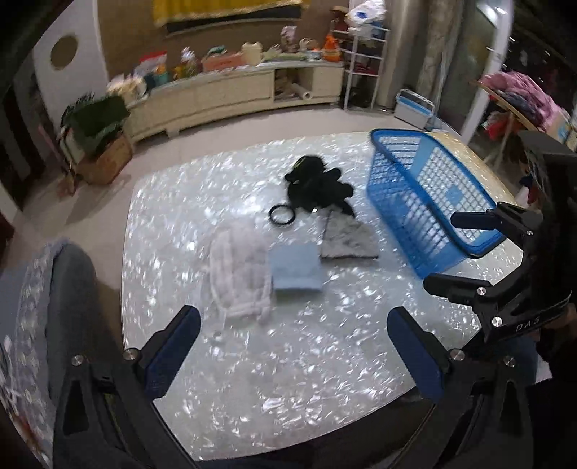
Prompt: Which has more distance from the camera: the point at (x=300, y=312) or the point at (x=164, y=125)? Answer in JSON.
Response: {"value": "point at (x=164, y=125)"}

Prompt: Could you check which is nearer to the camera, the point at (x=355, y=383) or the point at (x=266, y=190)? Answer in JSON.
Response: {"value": "point at (x=355, y=383)"}

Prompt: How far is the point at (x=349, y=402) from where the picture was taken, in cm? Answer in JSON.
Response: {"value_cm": 22.6}

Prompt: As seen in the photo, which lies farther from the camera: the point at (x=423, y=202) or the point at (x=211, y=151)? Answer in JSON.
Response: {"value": "point at (x=211, y=151)"}

